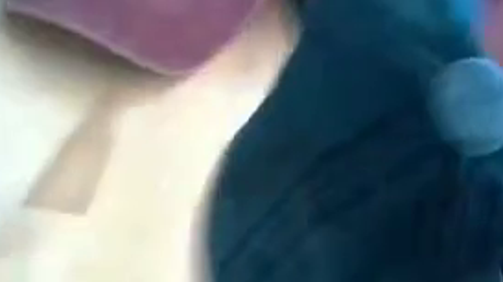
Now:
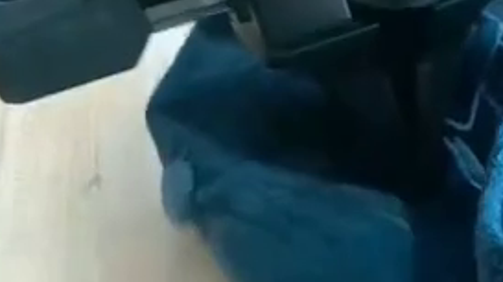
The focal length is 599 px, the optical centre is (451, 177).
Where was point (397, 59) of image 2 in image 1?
moved
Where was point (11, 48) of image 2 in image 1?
moved
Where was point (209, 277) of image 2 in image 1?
out of view
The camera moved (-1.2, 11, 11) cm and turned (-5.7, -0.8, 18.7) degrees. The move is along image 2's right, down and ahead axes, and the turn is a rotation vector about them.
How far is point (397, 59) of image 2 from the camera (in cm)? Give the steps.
Match in image 1: it moved, so can't triangulate
Depth ≈ 17.4 cm
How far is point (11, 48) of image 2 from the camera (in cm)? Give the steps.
Match in image 1: it moved, so can't triangulate
Depth ≈ 13.1 cm
